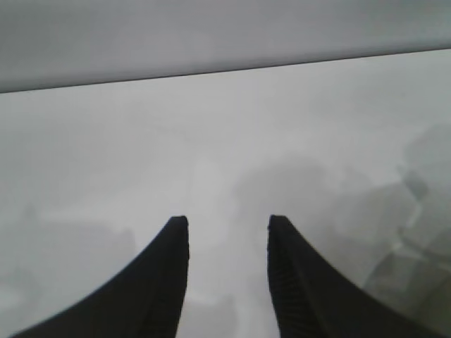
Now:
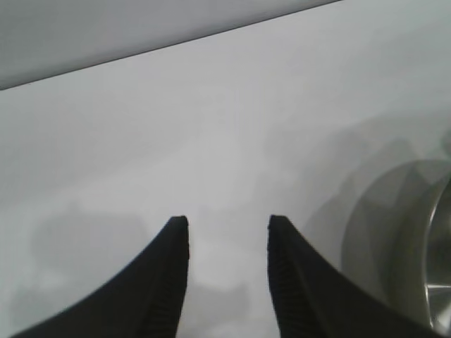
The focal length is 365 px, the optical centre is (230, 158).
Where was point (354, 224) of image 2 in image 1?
hidden
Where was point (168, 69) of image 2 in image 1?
[164, 100]
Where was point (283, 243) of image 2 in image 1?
on the gripper
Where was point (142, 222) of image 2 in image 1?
hidden
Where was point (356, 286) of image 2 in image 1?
on the gripper
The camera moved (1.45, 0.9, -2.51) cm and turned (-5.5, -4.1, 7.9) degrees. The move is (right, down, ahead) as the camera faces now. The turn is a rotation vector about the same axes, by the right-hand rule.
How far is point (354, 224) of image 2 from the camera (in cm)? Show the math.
Same point in image 1: hidden, so can't triangulate
Depth ~ 31.8 cm
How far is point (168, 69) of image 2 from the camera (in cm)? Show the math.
Same point in image 1: (164, 100)
Lens distortion: small
Without the rotation = (164, 100) rotated by (5.5, 4.1, -7.9) degrees = (180, 72)
Parallax in x = 180 - 168 = 12 px
Pixels from centre = 180 - 230 = -50 px
Depth = (focal length * move right - pixels from centre * move ahead) / parallax = (365 * 1.45 - (-50) * (-2.51)) / 12 = (529.25 - 125.5) / 12 = 403.75 / 12 = 33.6 cm
